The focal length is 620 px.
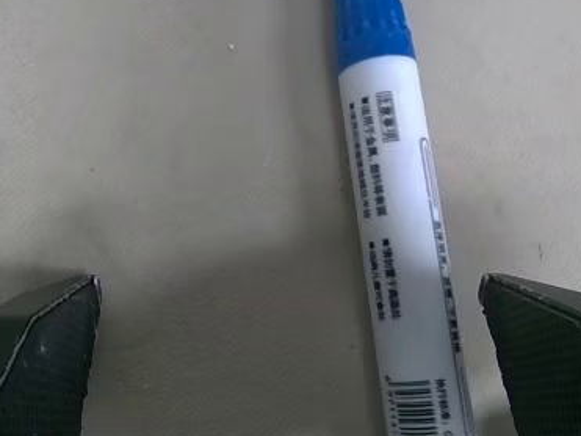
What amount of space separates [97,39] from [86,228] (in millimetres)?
35

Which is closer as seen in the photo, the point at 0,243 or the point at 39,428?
the point at 39,428

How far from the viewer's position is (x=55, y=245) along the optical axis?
0.099 m

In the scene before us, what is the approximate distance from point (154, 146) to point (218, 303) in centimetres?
2.9

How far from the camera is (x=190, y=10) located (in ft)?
0.376

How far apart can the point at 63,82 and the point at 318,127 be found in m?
0.046

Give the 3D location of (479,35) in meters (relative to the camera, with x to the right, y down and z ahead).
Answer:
(0.037, -0.036, 0.126)

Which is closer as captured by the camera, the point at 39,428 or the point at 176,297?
the point at 39,428

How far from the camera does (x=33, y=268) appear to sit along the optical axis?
9.8cm

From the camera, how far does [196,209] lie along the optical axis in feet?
0.346

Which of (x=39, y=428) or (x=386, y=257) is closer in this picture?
(x=39, y=428)

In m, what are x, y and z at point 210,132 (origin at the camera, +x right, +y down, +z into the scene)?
(-0.014, -0.015, 0.109)

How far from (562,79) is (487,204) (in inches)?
1.26

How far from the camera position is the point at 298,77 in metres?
0.116

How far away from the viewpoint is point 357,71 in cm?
10.7

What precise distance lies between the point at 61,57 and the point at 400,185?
0.206ft

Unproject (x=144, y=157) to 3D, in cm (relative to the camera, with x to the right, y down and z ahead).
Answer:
(-2.5, -1.0, 10.6)

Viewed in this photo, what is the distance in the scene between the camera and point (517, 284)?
9.1 centimetres

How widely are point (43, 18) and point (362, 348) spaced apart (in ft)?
0.267

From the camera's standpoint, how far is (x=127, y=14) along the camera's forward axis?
0.366 feet

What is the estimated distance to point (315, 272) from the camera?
0.108 m
